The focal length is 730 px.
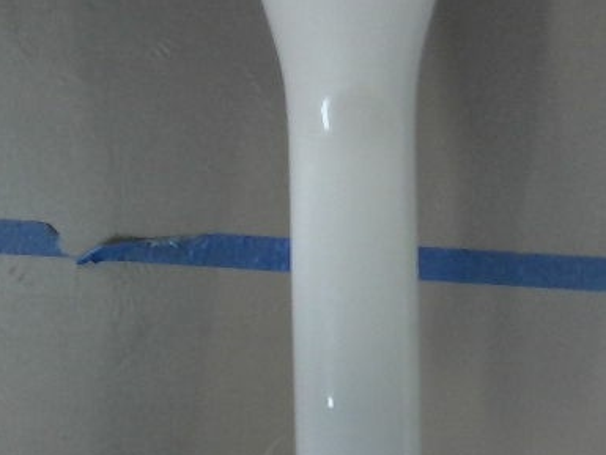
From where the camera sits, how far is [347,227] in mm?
128

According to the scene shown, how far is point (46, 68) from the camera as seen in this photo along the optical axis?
0.604 ft

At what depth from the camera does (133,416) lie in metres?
0.215

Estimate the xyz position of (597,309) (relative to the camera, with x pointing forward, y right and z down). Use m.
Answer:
(0.202, 0.082, 0.023)

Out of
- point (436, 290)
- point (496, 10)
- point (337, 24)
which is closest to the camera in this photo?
point (337, 24)

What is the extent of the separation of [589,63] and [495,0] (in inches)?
1.13

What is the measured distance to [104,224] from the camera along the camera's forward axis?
19.6 cm

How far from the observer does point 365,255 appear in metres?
0.129

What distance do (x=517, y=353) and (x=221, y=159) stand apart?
99 millimetres

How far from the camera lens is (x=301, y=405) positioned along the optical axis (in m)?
0.134

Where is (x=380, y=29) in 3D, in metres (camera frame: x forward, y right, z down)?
(0.126, 0.013, -0.034)

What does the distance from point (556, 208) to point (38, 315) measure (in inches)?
5.70

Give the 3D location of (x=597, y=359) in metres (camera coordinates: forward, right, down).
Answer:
(0.207, 0.084, 0.038)

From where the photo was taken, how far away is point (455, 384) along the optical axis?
0.209m

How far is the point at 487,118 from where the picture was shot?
7.30 inches

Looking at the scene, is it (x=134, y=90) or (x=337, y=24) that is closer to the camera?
(x=337, y=24)

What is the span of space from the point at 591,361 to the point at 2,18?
7.13 inches

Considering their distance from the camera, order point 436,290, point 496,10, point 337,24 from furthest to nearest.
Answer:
1. point 436,290
2. point 496,10
3. point 337,24

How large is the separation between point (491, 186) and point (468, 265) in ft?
0.073

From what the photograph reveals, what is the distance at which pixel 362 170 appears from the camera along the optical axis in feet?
0.420

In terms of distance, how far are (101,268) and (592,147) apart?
134 mm

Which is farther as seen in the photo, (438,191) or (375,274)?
(438,191)
